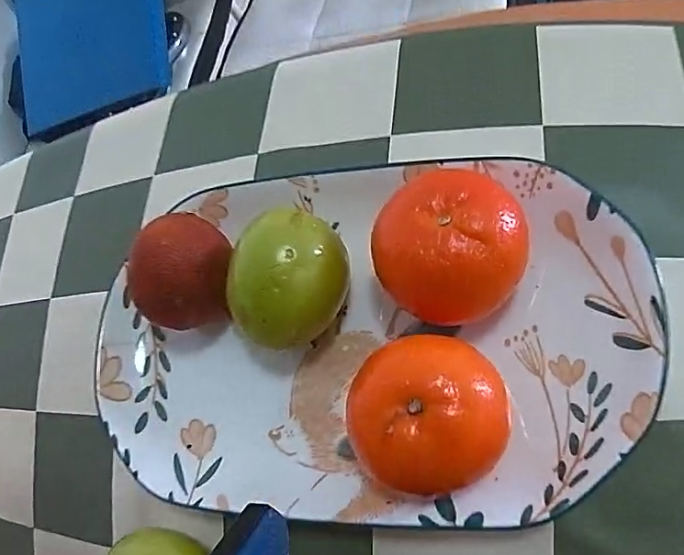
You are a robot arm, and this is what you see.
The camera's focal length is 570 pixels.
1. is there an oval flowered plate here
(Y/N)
Y
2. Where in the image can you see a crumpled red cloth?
no crumpled red cloth visible
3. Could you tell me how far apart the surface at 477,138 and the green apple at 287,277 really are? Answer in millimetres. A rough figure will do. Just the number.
126
